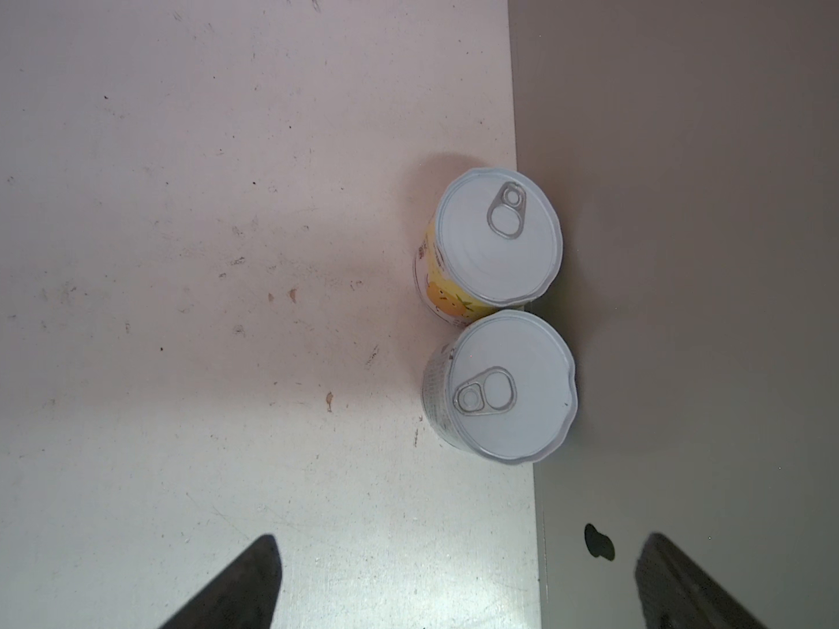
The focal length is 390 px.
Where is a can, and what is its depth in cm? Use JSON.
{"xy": [490, 251], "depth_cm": 20.9}
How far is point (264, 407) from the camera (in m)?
0.221
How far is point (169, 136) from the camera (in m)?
0.229
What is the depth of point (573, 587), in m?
0.213
